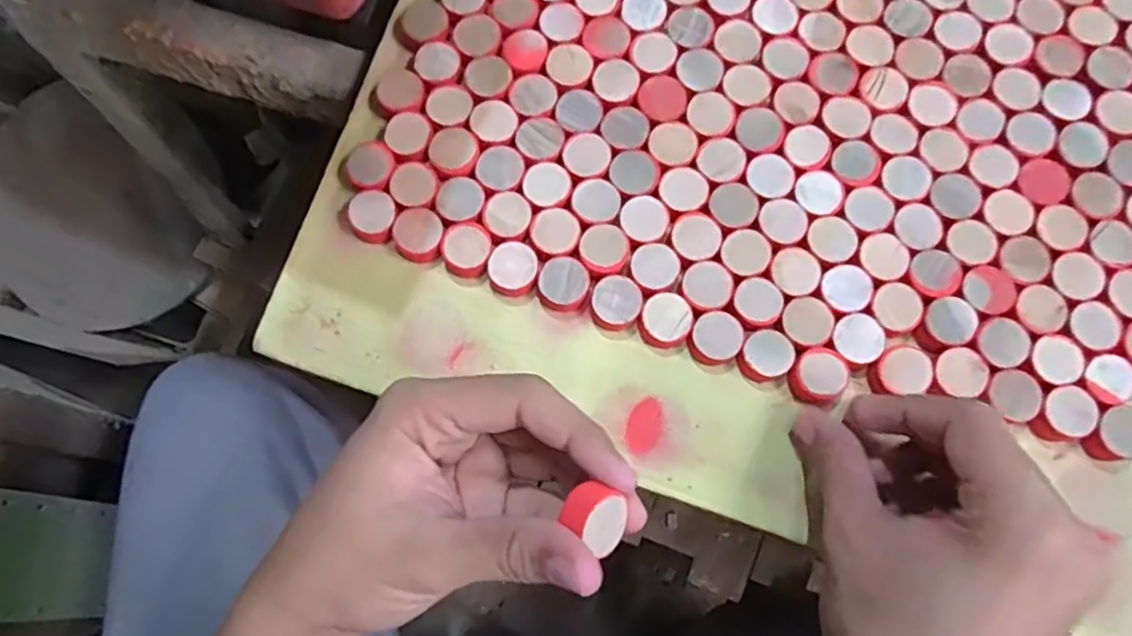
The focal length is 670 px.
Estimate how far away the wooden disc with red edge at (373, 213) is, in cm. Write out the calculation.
Edge pixels: (370, 189), (370, 243)
Real size: about 2.4 cm
Size in pixels = 243 - 189 = 54 px
Distance from the camera = focal length * real size / size in pixels = 670 * 2.4 / 54 = 29.8 cm
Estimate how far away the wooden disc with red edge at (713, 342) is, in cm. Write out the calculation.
Edge pixels: (688, 338), (744, 338)
Real size: about 2.4 cm
Size in pixels = 744 - 688 = 56 px
Distance from the camera = focal length * real size / size in pixels = 670 * 2.4 / 56 = 28.7 cm
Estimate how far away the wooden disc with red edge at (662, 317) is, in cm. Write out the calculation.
Edge pixels: (666, 292), (667, 349)
Real size: about 2.5 cm
Size in pixels = sqrt((667 - 666)^2 + (349 - 292)^2) = 57 px
Distance from the camera = focal length * real size / size in pixels = 670 * 2.5 / 57 = 29.4 cm
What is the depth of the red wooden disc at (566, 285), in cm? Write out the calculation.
Edge pixels: (564, 256), (563, 313)
Real size: about 2.5 cm
Size in pixels = sqrt((564 - 563)^2 + (313 - 256)^2) = 57 px
Distance from the camera = focal length * real size / size in pixels = 670 * 2.5 / 57 = 29.4 cm
